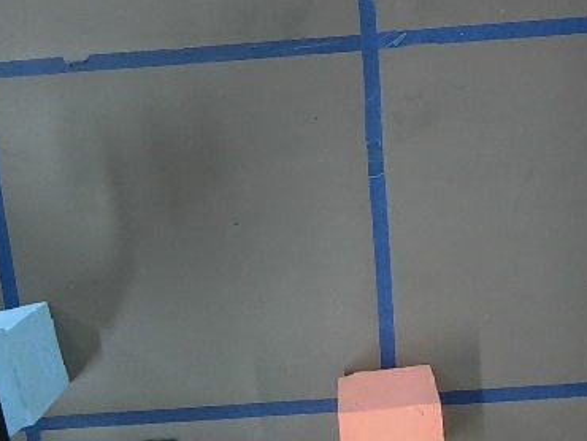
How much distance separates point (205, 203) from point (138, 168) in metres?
0.048

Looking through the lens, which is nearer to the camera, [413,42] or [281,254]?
[413,42]

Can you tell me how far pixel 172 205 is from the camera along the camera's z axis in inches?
19.02

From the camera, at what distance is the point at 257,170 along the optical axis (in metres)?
0.474

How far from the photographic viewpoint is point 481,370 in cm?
49.2

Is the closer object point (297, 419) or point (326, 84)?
point (326, 84)

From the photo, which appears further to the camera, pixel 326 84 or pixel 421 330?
pixel 421 330

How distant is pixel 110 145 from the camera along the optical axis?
0.478m

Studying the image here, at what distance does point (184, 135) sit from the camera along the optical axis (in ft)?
1.549

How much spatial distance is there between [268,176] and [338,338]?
0.118 meters

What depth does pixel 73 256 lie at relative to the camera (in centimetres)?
49.6

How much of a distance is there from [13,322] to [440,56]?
0.308 metres

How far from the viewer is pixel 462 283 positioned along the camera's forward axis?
0.480m

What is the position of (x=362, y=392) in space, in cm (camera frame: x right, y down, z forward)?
(4.3, 10.7, 46.5)

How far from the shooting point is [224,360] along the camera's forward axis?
50.5 centimetres

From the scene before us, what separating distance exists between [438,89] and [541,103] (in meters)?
0.065

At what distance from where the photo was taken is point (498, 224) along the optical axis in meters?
0.469

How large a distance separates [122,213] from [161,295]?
6.0 centimetres

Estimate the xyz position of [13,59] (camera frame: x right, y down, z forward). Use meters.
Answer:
(-0.174, -0.101, 0.470)

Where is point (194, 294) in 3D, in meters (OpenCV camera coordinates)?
(-0.065, 0.048, 0.496)

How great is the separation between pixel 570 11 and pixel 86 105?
0.306 meters
